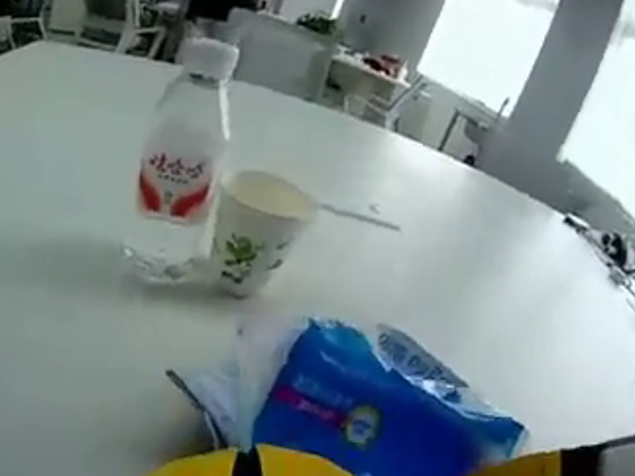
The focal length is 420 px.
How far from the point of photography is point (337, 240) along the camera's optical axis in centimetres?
46.7

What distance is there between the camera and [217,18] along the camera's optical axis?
7.825ft

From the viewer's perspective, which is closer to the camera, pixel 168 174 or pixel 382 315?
pixel 168 174

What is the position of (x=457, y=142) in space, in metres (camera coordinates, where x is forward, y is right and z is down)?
(3.162, 1.137, -0.765)

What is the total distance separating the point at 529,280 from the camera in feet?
2.113

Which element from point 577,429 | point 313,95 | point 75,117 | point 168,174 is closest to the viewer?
point 168,174

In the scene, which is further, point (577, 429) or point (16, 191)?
point (577, 429)

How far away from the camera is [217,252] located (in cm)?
30.7

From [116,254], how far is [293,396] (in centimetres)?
21.5

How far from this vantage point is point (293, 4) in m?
5.121

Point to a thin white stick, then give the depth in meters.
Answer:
(362, 217), 0.547 meters

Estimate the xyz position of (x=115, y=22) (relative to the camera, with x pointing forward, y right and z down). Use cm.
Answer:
(221.7, -124.9, -144.3)

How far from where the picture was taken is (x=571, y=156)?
243.9 centimetres

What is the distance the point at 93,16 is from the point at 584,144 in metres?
3.371

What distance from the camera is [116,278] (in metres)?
0.281

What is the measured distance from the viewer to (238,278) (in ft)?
1.014

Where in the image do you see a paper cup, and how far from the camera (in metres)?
(258,229), 0.286 metres

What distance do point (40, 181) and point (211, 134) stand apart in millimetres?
220

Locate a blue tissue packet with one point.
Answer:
(382, 421)

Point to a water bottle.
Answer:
[181,160]

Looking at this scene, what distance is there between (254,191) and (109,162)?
0.216 m
